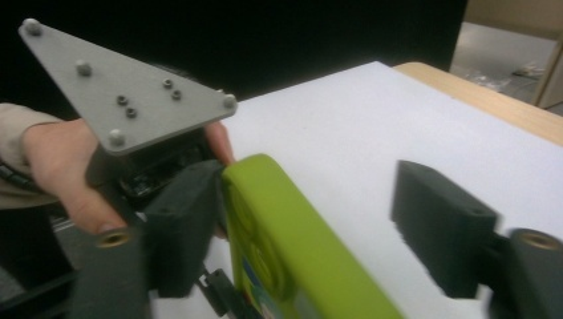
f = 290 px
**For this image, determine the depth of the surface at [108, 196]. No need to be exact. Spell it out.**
fifteen centimetres

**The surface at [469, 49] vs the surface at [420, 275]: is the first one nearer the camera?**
no

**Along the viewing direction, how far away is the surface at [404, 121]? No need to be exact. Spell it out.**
forty-one centimetres

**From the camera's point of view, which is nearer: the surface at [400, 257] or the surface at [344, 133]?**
the surface at [400, 257]

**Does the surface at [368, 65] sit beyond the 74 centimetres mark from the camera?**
no

